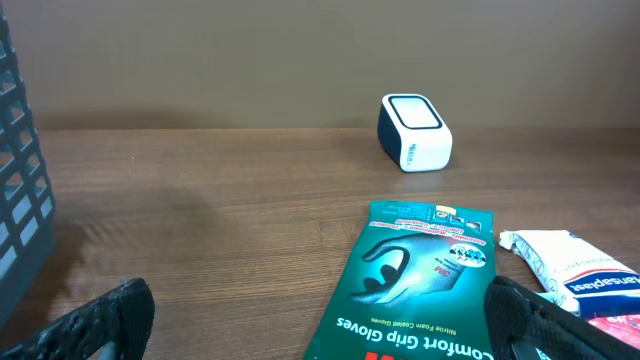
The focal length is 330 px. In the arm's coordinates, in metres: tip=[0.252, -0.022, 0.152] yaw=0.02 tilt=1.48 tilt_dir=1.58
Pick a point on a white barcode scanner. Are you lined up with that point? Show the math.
White barcode scanner: at (414, 134)
Spot straight below the gripper: below the picture
Error right in the picture ≈ 0.147 m
Error up in the picture ≈ 0.381 m
Picture right, in the arm's axes = (cos(yaw), sin(yaw)) = (cos(0.02), sin(0.02)) = (1.000, 0.020)
Picture up, in the arm's axes = (-sin(yaw), cos(yaw)) = (-0.020, 1.000)
Move = error right × picture right + error up × picture up = 0.147 × (1.000, 0.020) + 0.381 × (-0.020, 1.000) = (0.139, 0.384) m
New position = tip + move = (0.252, -0.022) + (0.139, 0.384) = (0.391, 0.362) m
Distance to move = √(0.139² + 0.384²) = 0.408 m
Lined up (within 0.02 m)? 0.408 ≥ 0.02, so no
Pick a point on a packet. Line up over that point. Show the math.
Packet: at (405, 311)
Spot straight below the gripper: below the picture
Error right in the picture ≈ 0.079 m
Error up in the picture ≈ 0.102 m
Picture right, in the arm's axes = (cos(yaw), sin(yaw)) = (cos(0.02), sin(0.02)) = (1.000, 0.020)
Picture up, in the arm's axes = (-sin(yaw), cos(yaw)) = (-0.020, 1.000)
Move = error right × picture right + error up × picture up = 0.079 × (1.000, 0.020) + 0.102 × (-0.020, 1.000) = (0.077, 0.104) m
New position = tip + move = (0.252, -0.022) + (0.077, 0.104) = (0.329, 0.082) m
Distance to move = √(0.077² + 0.104²) = 0.129 m
Lined up before the move (within 0.02 m)? 0.129 ≥ 0.02, so no
